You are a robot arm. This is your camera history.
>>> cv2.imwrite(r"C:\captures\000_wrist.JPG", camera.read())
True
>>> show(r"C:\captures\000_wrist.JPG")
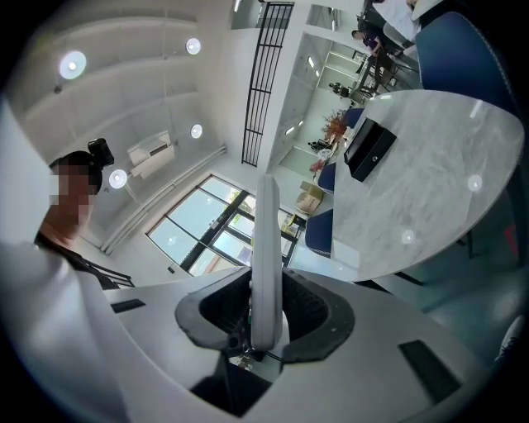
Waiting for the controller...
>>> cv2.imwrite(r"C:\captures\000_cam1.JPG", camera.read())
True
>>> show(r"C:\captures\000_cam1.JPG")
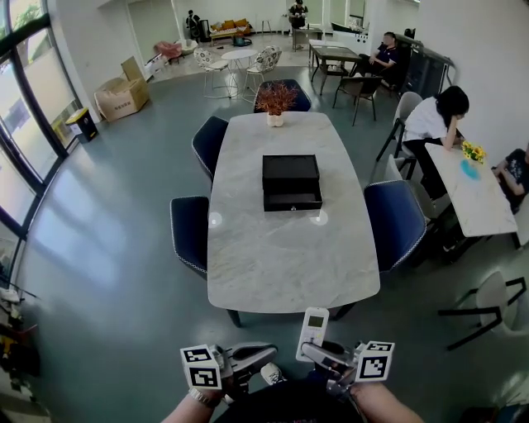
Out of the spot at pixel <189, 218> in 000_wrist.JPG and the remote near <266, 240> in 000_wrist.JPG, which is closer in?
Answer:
remote near <266, 240> in 000_wrist.JPG
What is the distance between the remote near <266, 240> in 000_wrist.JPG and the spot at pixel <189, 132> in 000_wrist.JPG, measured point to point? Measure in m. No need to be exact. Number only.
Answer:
5.5
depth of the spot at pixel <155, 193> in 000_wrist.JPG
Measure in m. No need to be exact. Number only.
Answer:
3.3
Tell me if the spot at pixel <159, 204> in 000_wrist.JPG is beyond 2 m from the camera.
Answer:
yes
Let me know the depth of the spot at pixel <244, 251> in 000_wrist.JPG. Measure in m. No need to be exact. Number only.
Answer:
3.5
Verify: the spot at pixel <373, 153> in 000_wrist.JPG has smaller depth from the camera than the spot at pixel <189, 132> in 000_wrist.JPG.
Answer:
yes
